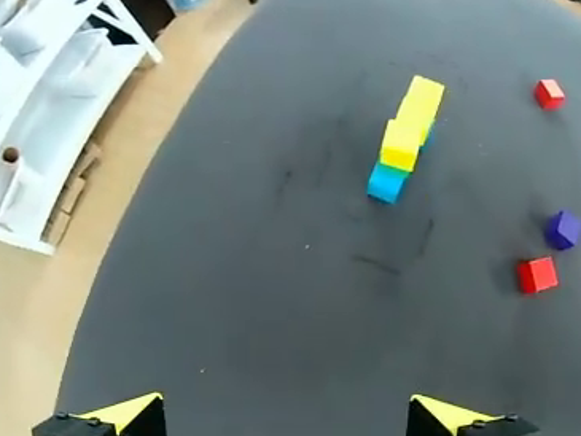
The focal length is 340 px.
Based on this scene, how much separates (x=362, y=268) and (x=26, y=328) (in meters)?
1.704

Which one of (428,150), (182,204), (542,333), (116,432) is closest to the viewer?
(116,432)

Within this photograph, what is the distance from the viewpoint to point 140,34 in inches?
54.06

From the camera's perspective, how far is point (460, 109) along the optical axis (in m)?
0.368

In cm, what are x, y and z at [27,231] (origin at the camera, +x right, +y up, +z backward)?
(-118.5, -0.1, -118.2)

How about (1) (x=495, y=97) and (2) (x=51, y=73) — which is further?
(2) (x=51, y=73)

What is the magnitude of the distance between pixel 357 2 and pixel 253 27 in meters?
0.172

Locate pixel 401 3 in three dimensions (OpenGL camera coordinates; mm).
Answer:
(179, 361, -448)

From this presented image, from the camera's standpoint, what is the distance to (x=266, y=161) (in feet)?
1.266

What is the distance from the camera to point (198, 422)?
0.301 m

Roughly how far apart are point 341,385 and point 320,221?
16.8 centimetres

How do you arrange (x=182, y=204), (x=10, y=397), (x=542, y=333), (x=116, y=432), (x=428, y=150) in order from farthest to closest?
(x=10, y=397) → (x=182, y=204) → (x=428, y=150) → (x=542, y=333) → (x=116, y=432)

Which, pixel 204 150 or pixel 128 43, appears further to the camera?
pixel 128 43

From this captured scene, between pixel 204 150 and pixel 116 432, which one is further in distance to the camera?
pixel 204 150

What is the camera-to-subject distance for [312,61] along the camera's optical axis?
0.427 metres

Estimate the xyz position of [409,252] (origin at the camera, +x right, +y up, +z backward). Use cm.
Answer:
(12.1, -3.2, -32.3)

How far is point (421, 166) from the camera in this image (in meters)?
0.352

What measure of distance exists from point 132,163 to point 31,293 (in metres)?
0.838

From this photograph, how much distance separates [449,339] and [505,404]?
0.327 feet

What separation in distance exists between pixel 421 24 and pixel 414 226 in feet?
1.092

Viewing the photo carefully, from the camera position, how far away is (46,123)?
134.6 cm

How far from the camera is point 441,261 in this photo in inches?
12.37

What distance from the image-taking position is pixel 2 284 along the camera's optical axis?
132.9cm
